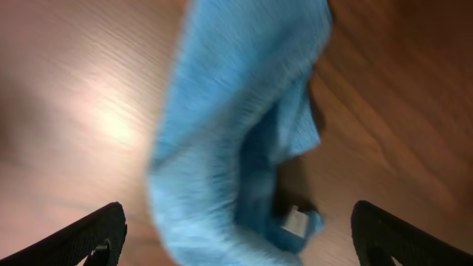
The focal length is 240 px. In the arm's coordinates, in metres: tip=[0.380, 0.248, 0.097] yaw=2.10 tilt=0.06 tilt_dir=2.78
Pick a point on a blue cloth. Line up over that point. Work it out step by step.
Blue cloth: pixel (237, 125)
Going straight down, the gripper lands at: (229, 142)
Error right in the picture ≈ 0.006 m
Error up in the picture ≈ 0.009 m
Picture right, in the arm's axes = (cos(yaw), sin(yaw)) = (cos(2.10), sin(2.10)) = (-0.505, 0.863)
Picture up, in the arm's axes = (-sin(yaw), cos(yaw)) = (-0.863, -0.505)
Move = error right × picture right + error up × picture up = 0.006 × (-0.505, 0.863) + 0.009 × (-0.863, -0.505) = (-0.011, 0.001) m
Goal = tip + move = (0.380, 0.248) + (-0.011, 0.001) = (0.369, 0.249) m
Length of the move = √((-0.011)² + 0.001²) = 0.011 m
Lined up already (within 0.02 m)? 0.011 < 0.02, so yes
